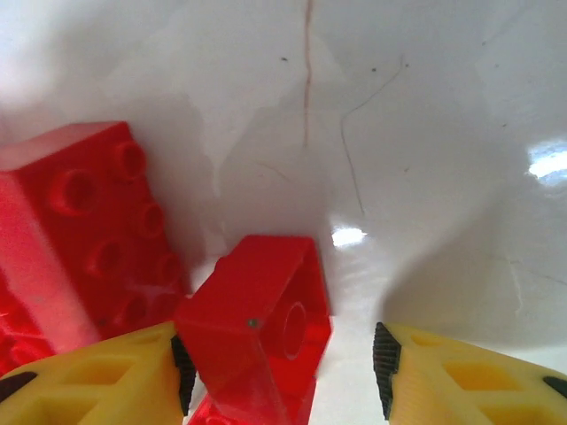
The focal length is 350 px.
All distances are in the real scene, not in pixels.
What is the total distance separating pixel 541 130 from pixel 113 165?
0.281ft

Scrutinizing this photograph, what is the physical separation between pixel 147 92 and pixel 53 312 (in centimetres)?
5.4

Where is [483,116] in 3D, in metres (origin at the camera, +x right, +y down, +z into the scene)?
(0.036, -0.017, 0.062)

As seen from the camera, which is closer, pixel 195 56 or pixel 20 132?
pixel 195 56

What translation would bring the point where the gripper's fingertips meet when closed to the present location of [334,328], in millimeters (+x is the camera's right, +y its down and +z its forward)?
(14, 0, 6)

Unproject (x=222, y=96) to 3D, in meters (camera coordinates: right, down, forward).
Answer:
(-0.013, -0.025, 0.074)

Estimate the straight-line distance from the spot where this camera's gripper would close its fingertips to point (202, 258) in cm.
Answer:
3.2

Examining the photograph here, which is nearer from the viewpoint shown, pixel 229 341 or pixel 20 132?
pixel 229 341

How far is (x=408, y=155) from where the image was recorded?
70mm

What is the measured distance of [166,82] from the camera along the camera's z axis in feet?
0.25

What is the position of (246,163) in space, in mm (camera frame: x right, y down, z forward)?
(-8, -11, 81)

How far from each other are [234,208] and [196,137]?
0.02m

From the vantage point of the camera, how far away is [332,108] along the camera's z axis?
69mm

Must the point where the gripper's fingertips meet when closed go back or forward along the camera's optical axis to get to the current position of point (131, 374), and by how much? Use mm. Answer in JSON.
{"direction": "back", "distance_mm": 30}

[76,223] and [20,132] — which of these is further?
[20,132]

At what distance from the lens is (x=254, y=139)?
0.252 ft

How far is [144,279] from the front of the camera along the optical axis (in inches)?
3.49

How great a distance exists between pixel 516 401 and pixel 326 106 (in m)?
0.06

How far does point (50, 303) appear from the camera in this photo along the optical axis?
76 millimetres

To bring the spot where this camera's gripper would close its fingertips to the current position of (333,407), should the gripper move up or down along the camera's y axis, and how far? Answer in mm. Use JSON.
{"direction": "down", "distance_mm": 34}

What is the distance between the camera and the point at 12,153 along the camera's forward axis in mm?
71

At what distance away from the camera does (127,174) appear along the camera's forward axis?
0.08 m

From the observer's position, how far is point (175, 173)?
0.09m

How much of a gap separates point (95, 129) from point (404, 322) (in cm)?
9.0
